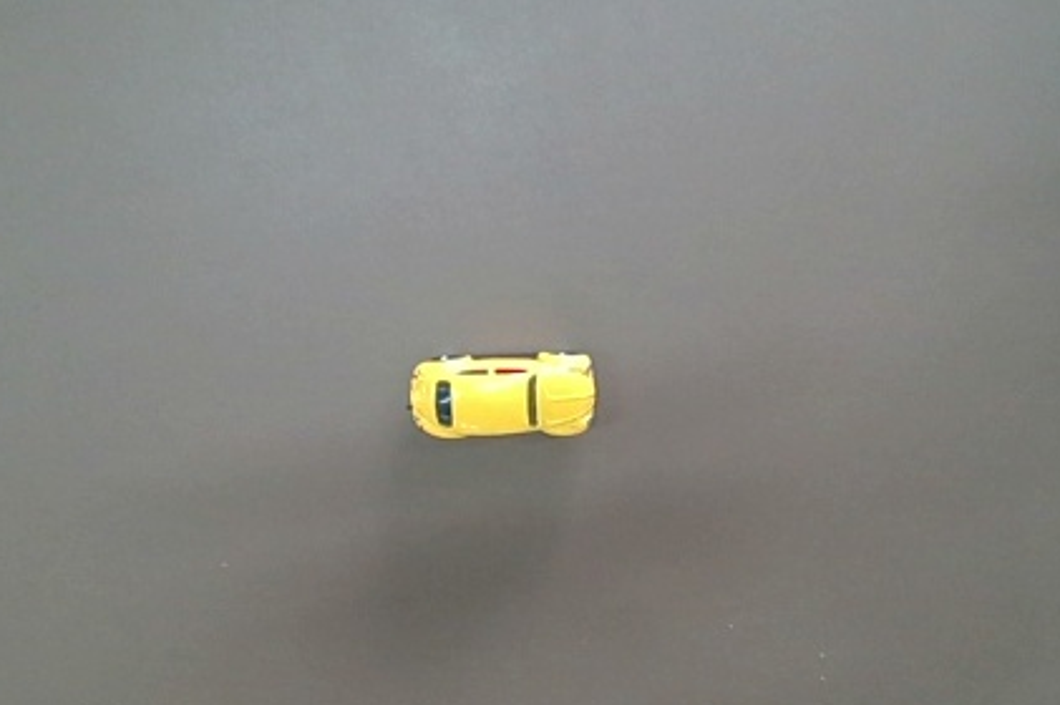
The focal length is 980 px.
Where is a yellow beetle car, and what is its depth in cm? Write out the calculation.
Location: (517, 394)
Opposite edges: (411, 398), (595, 392)
Size in pixels = √((595 - 411)² + (398 - 392)²) = 184 px
Real size ≈ 10.4 cm
Distance = focal length × real size / size in pixels = 980 × 10.4 / 184 = 55.4 cm
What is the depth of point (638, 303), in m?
0.569
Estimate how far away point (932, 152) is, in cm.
55.6
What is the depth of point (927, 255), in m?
0.566
